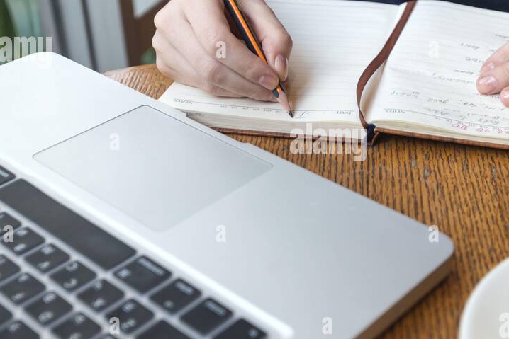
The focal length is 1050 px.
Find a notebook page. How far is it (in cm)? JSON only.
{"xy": [310, 66], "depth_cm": 64.0}
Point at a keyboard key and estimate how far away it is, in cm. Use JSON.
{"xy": [64, 223], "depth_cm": 48.6}
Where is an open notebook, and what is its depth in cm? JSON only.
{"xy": [395, 81], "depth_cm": 61.5}
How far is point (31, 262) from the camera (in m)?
0.463
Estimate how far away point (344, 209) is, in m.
0.498
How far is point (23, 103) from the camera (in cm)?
57.7
